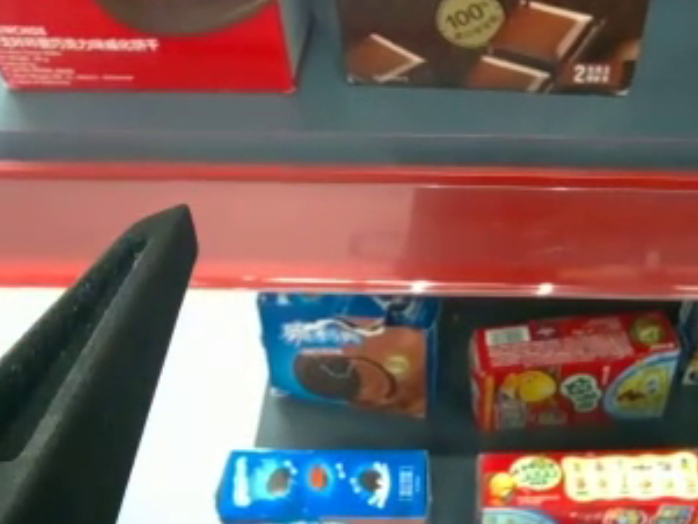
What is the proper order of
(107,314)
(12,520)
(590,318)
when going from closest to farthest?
(12,520), (107,314), (590,318)

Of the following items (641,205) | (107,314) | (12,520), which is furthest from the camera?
(641,205)

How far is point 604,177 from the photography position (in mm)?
210

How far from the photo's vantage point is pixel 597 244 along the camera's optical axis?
0.221 metres

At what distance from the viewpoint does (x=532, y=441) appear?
1.827 ft

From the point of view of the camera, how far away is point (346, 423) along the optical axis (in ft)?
1.904

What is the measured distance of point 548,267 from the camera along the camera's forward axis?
0.744 feet

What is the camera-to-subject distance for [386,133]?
0.738ft

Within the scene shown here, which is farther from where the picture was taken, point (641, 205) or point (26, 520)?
point (641, 205)

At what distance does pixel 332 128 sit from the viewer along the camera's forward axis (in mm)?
229

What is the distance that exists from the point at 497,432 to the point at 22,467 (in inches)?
20.29

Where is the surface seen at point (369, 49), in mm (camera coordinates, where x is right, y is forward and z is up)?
(7, 229, 63)

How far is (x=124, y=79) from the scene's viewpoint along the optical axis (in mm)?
247

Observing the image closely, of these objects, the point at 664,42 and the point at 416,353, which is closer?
the point at 664,42

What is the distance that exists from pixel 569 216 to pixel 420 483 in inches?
11.61

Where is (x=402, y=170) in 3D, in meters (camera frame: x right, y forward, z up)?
(0.016, 0.221, 0.027)

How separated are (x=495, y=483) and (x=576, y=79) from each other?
31.1 cm

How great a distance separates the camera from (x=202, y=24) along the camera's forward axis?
228mm

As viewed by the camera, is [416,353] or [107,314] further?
[416,353]

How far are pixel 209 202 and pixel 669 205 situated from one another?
5.32 inches

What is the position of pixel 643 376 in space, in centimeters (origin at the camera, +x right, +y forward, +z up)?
(20.9, 51.8, -8.2)

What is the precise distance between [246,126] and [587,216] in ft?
0.344

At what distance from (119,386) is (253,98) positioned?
15.5cm
